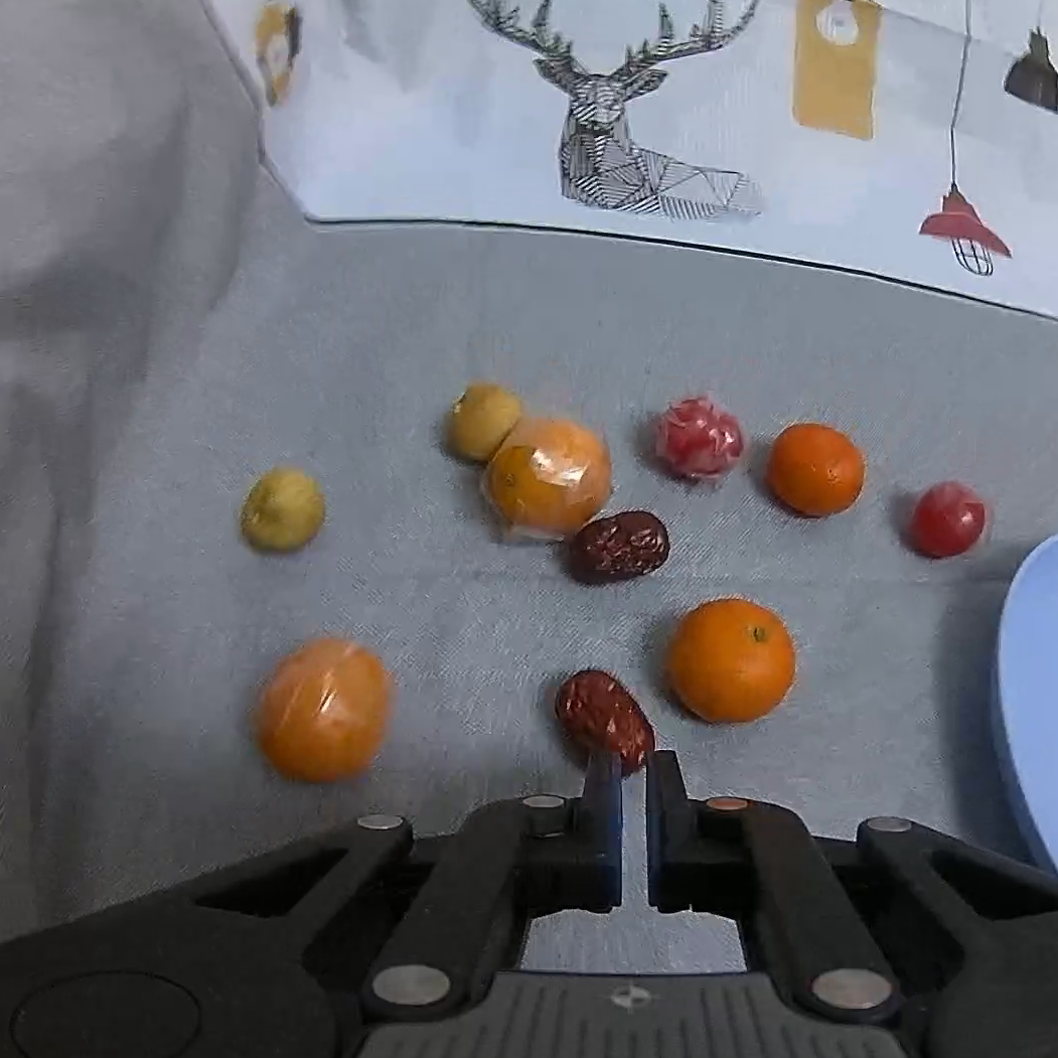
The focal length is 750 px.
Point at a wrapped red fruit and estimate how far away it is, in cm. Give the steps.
Location: (700, 438)
Endpoints: (667, 410), (728, 471)
Size in the image = sqrt((728 - 667)**2 + (471 - 410)**2) = 86 px
True size ~ 3.2 cm
Distance from the camera = focal length * true size / size in the image = 750 * 3.2 / 86 = 27.9 cm
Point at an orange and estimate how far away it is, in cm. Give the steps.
Location: (732, 659)
Endpoints: (663, 660), (796, 660)
Size in the image = 796 - 663 = 133 px
True size ~ 4.1 cm
Distance from the camera = focal length * true size / size in the image = 750 * 4.1 / 133 = 23.1 cm
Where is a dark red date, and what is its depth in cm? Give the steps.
Location: (604, 715)
Endpoints: (574, 746), (636, 701)
Size in the image = sqrt((636 - 574)**2 + (746 - 701)**2) = 77 px
True size ~ 2.2 cm
Distance from the camera = focal length * true size / size in the image = 750 * 2.2 / 77 = 21.4 cm
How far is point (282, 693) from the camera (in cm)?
17.7
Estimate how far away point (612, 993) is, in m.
0.060
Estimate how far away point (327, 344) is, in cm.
28.0
